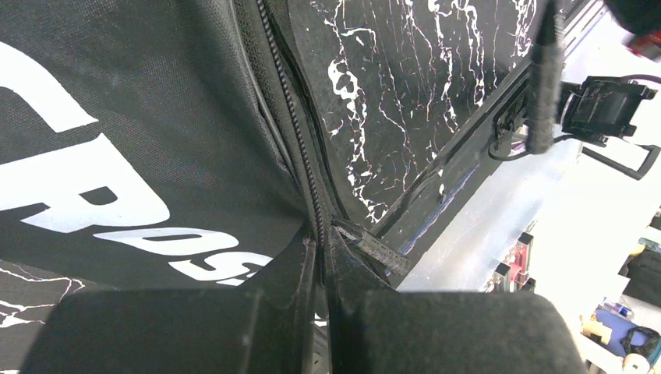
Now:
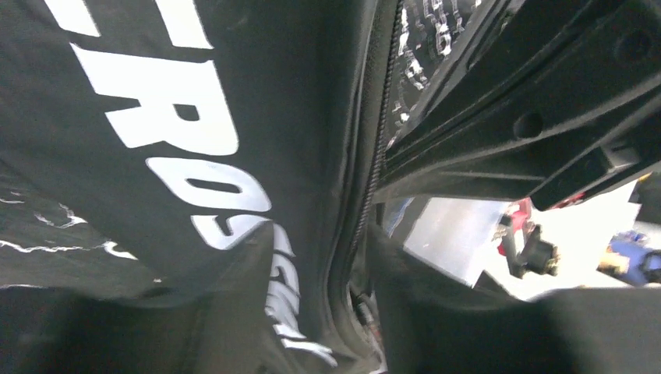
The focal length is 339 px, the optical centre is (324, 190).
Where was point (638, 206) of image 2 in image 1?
[626, 280]
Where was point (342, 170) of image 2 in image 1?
moved
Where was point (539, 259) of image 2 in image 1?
hidden
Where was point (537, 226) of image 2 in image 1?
[529, 280]
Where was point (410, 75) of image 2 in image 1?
[446, 119]
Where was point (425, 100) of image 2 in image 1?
[454, 144]
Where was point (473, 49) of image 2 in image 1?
[502, 105]
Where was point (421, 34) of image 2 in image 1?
[462, 85]
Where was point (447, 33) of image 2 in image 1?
[483, 88]
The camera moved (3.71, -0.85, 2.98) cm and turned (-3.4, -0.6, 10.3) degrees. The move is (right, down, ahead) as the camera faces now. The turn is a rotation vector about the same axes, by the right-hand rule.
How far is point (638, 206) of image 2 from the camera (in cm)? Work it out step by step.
In image 1: (626, 280)
Lens distortion: small
Without the rotation = (626, 280) rotated by (3.4, 0.6, -10.3) degrees = (639, 204)
Disparity in y = 204 - 206 = -2 px, too small to triangulate
Depth by eye ≈ 199.5 cm
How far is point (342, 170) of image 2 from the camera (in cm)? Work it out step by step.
In image 1: it moved, so can't triangulate
Depth by eye ≈ 14.2 cm
